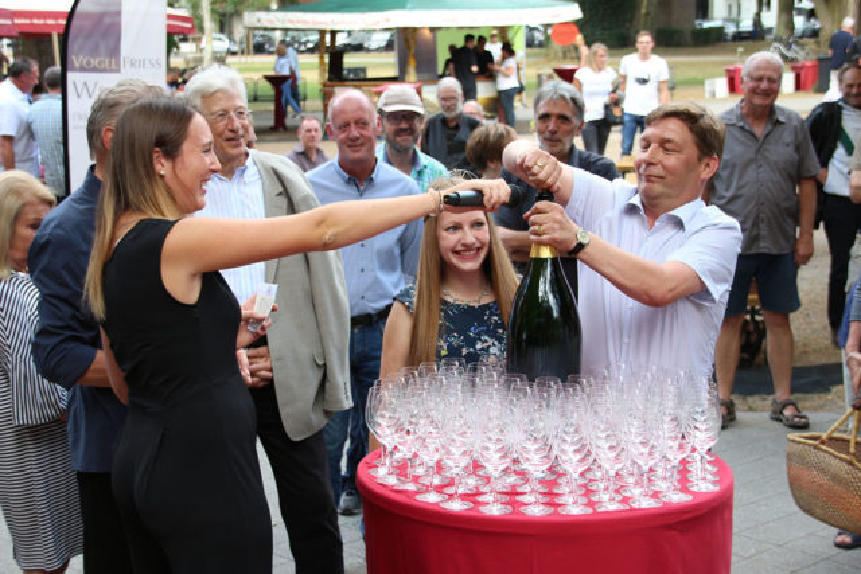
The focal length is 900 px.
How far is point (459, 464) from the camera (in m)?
2.439
